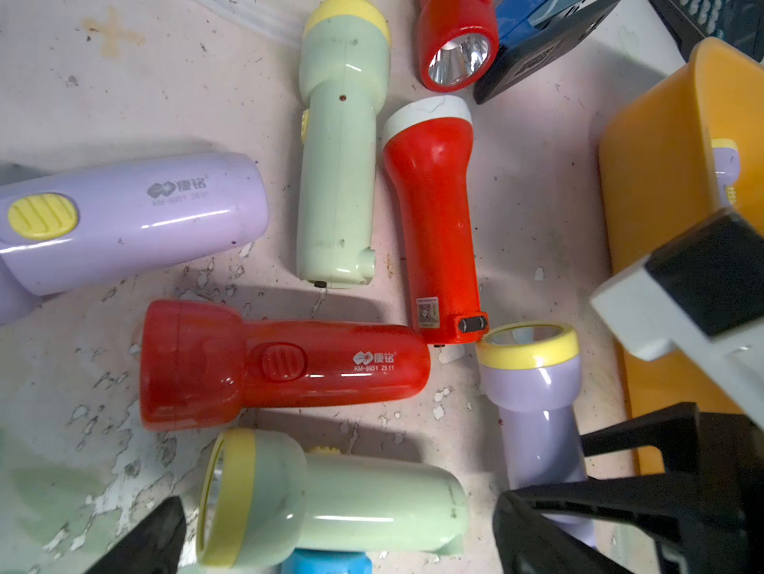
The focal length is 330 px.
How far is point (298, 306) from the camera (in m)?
0.170
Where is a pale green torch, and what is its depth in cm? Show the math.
Location: (347, 39)
Opposite edges: (304, 142), (376, 144)
Size in the image = sqrt((376 - 304)^2 + (144 - 142)^2) = 72 px
Actual size ≈ 3.4 cm
Distance from the camera = focal length * actual size / size in the image = 330 * 3.4 / 72 = 15.6 cm
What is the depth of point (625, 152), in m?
0.255
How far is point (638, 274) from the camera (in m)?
0.122
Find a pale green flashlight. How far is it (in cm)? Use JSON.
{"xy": [282, 498], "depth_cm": 11.7}
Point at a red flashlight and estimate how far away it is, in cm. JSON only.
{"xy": [428, 130], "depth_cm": 16.3}
